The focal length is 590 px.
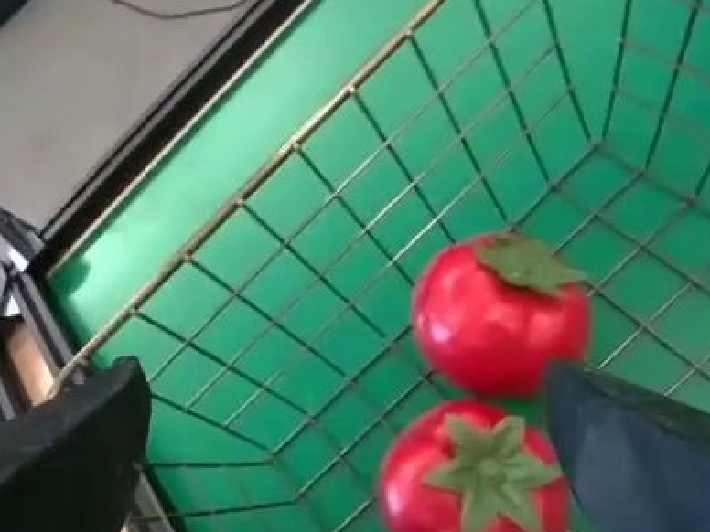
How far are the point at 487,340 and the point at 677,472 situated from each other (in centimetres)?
14.9

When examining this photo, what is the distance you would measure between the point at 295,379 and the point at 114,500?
0.233m

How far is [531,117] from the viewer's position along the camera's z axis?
327mm

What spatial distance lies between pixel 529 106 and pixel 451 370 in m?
0.166

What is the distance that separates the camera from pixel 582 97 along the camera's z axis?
320 millimetres

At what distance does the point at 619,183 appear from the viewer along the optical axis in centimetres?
29.7

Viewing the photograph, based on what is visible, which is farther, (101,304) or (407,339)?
(101,304)

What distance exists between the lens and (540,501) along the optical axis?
0.677 feet

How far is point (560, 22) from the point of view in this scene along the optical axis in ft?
1.123

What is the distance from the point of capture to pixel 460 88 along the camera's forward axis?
13.79 inches

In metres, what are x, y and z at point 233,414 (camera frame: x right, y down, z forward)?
(-0.066, 0.080, 0.312)

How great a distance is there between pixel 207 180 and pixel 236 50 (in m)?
0.100

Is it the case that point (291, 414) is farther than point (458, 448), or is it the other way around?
point (291, 414)

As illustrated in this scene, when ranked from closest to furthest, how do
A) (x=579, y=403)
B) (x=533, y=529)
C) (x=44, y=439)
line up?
(x=44, y=439)
(x=579, y=403)
(x=533, y=529)

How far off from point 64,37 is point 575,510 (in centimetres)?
233.2

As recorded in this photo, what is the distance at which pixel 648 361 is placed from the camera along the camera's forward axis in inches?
10.34

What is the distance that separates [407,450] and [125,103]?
181.7 centimetres

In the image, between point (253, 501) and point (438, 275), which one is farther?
point (253, 501)

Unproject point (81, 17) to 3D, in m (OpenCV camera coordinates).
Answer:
(-0.995, -0.906, 2.074)

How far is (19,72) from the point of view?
2077mm

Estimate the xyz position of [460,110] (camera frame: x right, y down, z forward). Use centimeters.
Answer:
(5.8, -8.8, 34.4)

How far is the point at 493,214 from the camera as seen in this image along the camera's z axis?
12.33 inches

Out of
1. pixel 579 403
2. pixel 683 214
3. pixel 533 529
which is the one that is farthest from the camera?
pixel 683 214
